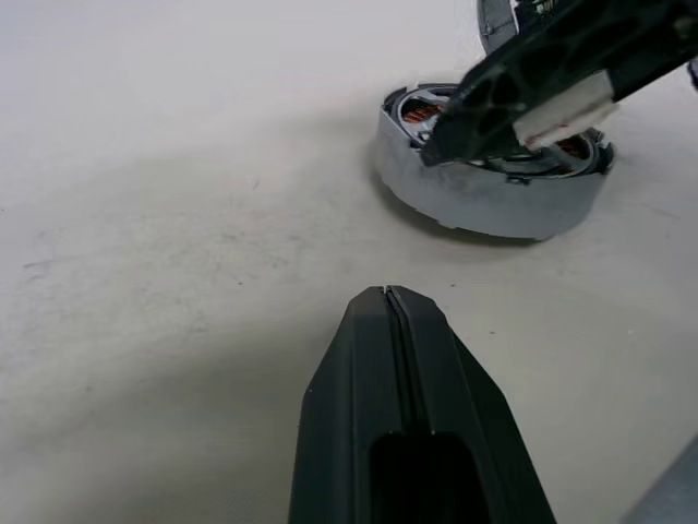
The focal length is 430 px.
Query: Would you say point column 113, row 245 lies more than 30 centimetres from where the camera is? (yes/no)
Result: no
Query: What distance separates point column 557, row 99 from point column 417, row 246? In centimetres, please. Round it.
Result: 6 centimetres
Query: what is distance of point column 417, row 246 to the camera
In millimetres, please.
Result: 154 millimetres
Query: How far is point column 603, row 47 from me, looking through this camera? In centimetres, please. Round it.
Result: 11 centimetres
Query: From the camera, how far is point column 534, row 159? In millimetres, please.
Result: 149 millimetres
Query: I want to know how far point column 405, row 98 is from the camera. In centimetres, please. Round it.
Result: 18 centimetres
